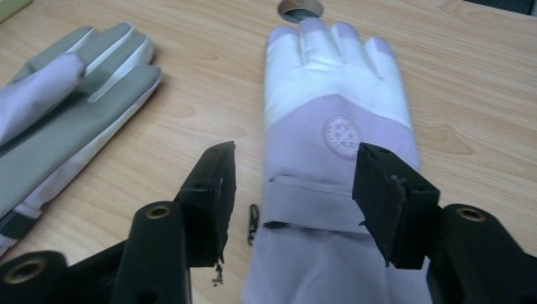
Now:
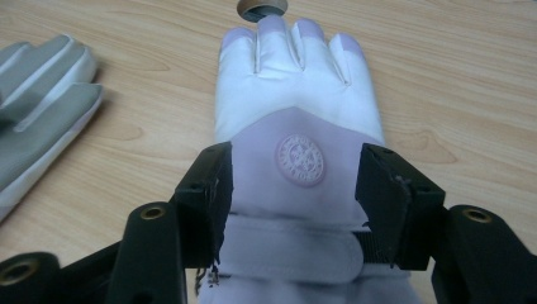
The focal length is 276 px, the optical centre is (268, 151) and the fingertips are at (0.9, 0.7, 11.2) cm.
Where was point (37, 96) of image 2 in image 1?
[106, 73]
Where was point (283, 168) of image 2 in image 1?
[329, 142]
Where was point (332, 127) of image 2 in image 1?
[369, 114]
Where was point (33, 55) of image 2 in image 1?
[100, 38]
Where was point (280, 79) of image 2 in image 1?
[325, 70]
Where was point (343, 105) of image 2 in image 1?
[378, 97]
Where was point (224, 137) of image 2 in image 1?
[274, 116]
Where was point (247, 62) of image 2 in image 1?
[294, 55]
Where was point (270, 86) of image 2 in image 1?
[316, 76]
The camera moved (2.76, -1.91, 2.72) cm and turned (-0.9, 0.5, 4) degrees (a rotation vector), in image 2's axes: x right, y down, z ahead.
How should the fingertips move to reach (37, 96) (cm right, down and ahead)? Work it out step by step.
Same point in image 1: (106, 73)
Lens distortion: small
Corrected for the turn = (106, 73) rotated by (0.9, -0.5, -4) degrees = (97, 80)
Disparity in x = 97 - 37 = 60 px
Pixels from centre = 97 - 268 = -171 px
Depth = (focal length * move right - pixels from centre * move ahead) / disparity = (276 * 2.76 - (-171) * 2.72) / 60 = (761.76 - (-465.12)) / 60 = 1226.88 / 60 = 20.4 cm
Right of the camera = (x - centre x) * depth / focal length = (37 - 268) * 20.4 / 276 = -17.1 cm
Down from the camera = (y - centre y) * depth / focal length = (96 - 151) * 20.4 / 276 = -4.1 cm
From the fingertips = (right, down, depth) - fingertips = (-17.1, -4.1, 20.4) - (0.9, 0.7, 11.2) = (-18.0, -4.8, 9.2) cm
Between the fingers? no
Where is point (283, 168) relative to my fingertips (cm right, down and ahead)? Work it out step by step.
Same point in image 1: (329, 142)
Lens distortion: small
Corrected for the turn = (329, 142) rotated by (0.9, -0.5, -4) degrees = (326, 134)
Disparity in x = 326 - 283 = 43 px
Pixels from centre = 326 - 268 = 58 px
Depth = (focal length * move right - pixels from centre * move ahead) / disparity = (276 * 2.76 - 58 * 2.72) / 43 = (761.76 - 157.76) / 43 = 604 / 43 = 14.0 cm
Right of the camera = (x - centre x) * depth / focal length = (283 - 268) * 14.0 / 276 = 0.8 cm
Down from the camera = (y - centre y) * depth / focal length = (168 - 151) * 14.0 / 276 = 0.9 cm
From the fingertips = (right, down, depth) - fingertips = (0.8, 0.9, 14.0) - (0.9, 0.7, 11.2) = (-0.1, 0.2, 2.8) cm
Between the fingers? no
